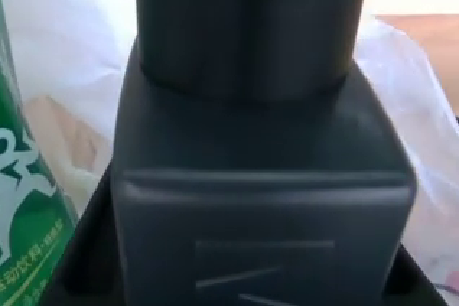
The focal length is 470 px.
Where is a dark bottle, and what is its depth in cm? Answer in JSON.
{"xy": [263, 175], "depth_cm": 5.6}
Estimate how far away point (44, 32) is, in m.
0.194
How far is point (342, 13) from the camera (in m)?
0.063
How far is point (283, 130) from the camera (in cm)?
6.2
